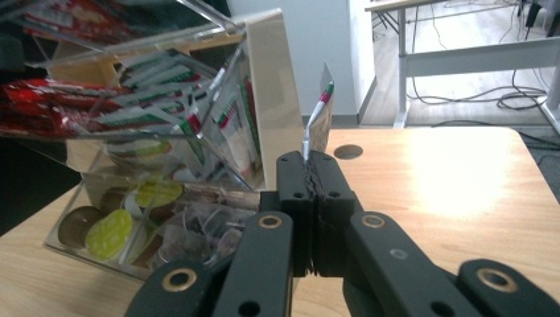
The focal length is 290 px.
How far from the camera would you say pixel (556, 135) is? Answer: 143.9 cm
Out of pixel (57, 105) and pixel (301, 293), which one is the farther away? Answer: pixel (301, 293)
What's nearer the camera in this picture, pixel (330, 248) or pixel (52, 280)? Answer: pixel (330, 248)
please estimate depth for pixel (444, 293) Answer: 4.8 cm
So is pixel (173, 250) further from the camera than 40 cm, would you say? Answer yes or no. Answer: no
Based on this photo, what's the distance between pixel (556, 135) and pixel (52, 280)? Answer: 202.3 cm
